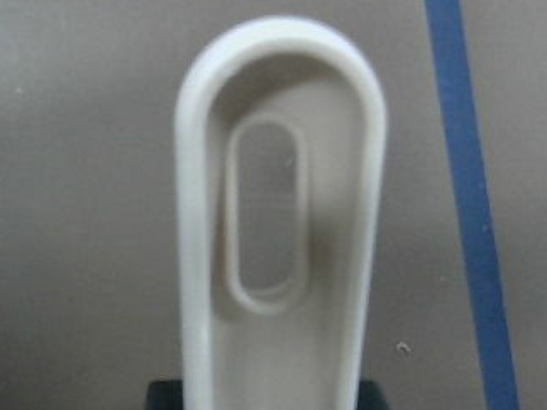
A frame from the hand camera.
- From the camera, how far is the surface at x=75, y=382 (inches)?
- Around 8.3 in
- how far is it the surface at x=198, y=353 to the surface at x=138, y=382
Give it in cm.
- Around 8.8 cm
